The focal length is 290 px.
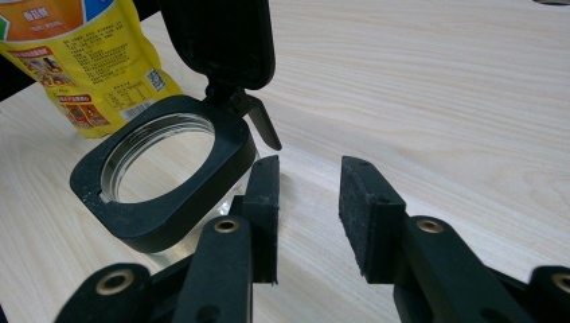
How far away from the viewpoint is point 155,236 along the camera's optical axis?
110 millimetres

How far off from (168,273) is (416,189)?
169mm

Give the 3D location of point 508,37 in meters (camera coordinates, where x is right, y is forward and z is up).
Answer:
(0.216, 0.278, 0.120)

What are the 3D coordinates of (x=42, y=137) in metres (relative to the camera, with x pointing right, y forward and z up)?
(-0.268, 0.321, 0.027)

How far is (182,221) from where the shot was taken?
0.12 metres

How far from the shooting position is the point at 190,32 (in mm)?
148

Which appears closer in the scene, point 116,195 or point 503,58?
point 116,195

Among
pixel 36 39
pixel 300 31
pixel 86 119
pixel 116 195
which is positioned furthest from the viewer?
pixel 300 31

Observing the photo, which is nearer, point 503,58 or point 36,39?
point 36,39

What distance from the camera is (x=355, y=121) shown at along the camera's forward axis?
9.55 inches

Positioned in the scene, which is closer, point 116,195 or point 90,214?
point 116,195

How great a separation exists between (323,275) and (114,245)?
0.495 ft

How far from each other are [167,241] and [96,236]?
0.14m

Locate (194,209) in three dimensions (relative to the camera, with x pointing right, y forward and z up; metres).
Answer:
(-0.036, 0.118, -0.019)

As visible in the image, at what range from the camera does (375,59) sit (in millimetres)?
294

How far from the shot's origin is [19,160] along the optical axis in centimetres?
30.0

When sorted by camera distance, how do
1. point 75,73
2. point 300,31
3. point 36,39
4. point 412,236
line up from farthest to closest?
point 300,31 > point 75,73 > point 36,39 > point 412,236

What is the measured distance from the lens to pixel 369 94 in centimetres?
26.2

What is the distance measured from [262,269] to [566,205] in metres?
0.19

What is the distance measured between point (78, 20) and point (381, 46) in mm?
274

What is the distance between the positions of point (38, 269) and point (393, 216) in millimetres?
254

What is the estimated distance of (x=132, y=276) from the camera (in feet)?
0.19

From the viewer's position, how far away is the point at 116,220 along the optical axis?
115mm
